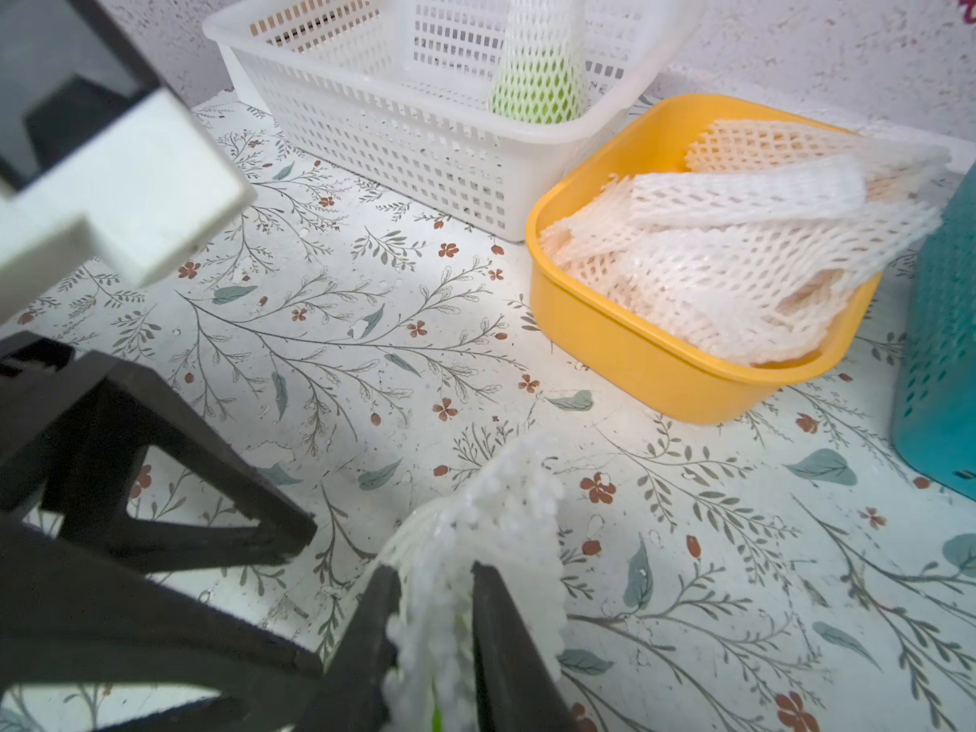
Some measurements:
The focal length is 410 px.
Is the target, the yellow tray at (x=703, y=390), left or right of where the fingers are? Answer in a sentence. Pretty sure it's right.
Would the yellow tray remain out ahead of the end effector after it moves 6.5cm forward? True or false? true
